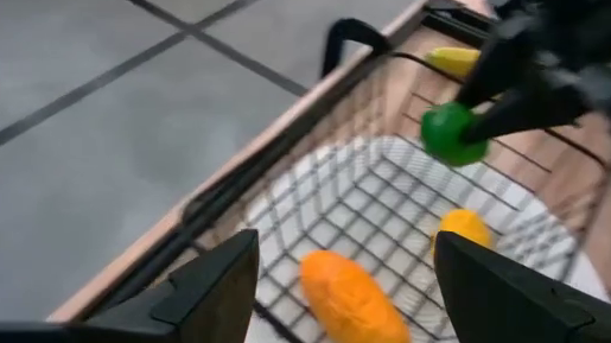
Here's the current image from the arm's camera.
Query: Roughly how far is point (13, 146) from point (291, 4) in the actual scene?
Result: 1.61 meters
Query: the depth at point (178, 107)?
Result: 1.73 meters
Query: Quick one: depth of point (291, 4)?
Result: 2.34 meters
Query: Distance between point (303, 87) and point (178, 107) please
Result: 0.58 meters
